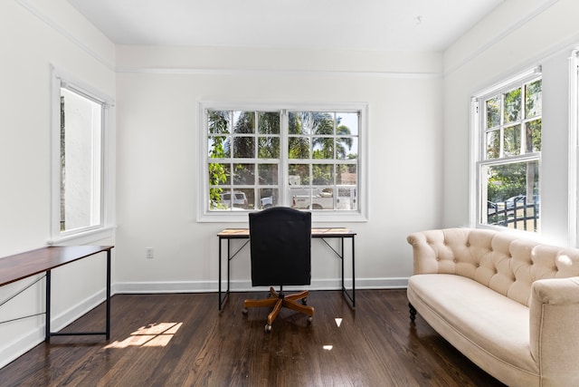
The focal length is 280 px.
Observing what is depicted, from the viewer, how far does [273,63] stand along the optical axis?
10.8 feet

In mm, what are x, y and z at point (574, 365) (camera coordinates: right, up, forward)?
(1354, -816, 1348)

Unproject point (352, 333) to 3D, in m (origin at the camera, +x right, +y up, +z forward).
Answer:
(0.51, -1.15, 2.32)

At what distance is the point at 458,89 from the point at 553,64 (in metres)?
1.12

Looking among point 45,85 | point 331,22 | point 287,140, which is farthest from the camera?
point 287,140

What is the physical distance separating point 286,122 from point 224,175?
960 millimetres

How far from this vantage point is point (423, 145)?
134 inches

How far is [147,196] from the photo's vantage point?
324cm

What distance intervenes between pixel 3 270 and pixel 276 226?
174 cm

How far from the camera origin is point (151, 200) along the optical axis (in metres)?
3.25

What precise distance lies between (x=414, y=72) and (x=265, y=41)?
70.6 inches

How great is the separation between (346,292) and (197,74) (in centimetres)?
299

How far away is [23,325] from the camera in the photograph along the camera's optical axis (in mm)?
2061

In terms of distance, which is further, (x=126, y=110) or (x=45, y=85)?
(x=126, y=110)

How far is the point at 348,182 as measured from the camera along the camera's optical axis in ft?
11.4

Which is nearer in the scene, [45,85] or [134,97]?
[45,85]

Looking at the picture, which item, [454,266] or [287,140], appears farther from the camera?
[287,140]

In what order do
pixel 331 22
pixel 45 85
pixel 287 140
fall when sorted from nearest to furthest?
pixel 45 85, pixel 331 22, pixel 287 140

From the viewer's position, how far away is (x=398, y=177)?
3.39 meters

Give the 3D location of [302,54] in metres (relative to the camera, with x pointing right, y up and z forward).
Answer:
(0.15, 1.61, 3.31)

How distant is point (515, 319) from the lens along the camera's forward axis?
1.67 metres

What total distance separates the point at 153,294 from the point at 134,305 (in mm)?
332

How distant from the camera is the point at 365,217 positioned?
3.38 meters
